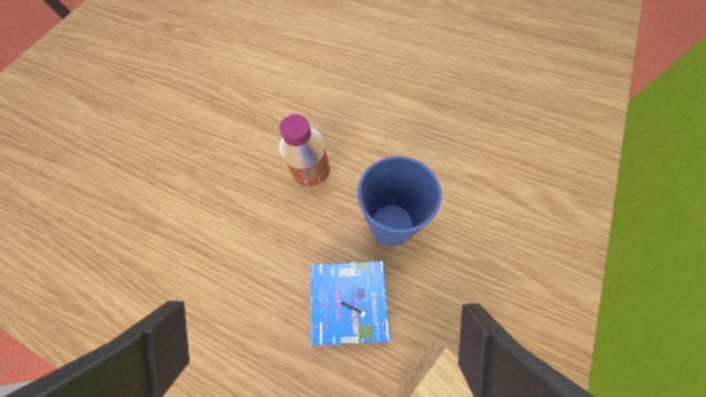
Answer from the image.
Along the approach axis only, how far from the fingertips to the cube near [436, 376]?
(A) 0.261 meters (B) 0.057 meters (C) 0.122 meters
C
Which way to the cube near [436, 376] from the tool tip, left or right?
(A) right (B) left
A
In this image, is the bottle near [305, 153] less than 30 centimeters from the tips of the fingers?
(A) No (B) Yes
B
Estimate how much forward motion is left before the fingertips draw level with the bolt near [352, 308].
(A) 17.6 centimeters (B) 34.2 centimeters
A
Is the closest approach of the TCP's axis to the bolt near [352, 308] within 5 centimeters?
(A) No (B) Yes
A
